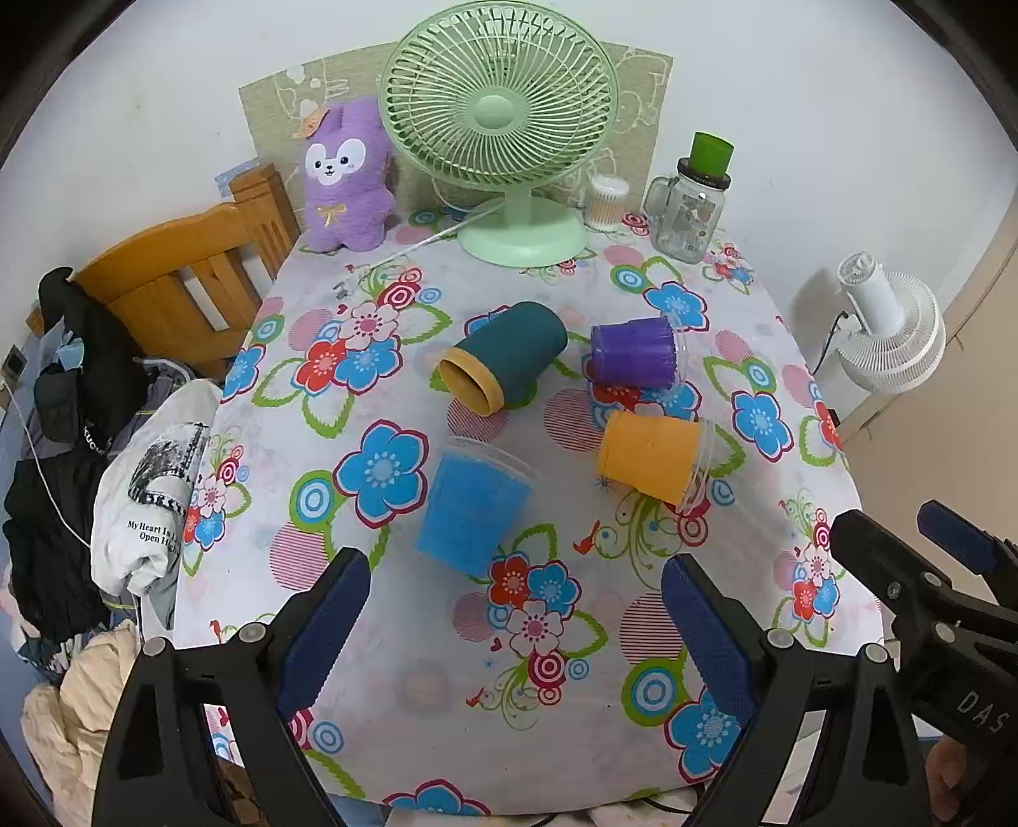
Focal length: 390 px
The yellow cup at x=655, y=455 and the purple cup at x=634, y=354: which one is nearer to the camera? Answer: yellow cup
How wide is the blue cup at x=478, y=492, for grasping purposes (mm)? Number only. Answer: 61
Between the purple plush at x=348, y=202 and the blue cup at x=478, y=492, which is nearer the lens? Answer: blue cup
